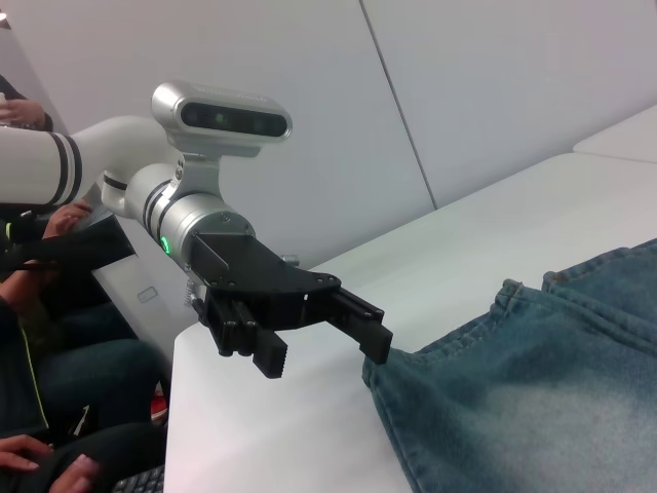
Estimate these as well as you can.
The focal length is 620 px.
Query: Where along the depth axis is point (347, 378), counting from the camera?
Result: 54.3 centimeters
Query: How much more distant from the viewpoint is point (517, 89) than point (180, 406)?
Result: 23.4 centimeters
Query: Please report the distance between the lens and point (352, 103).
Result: 82.5 centimeters
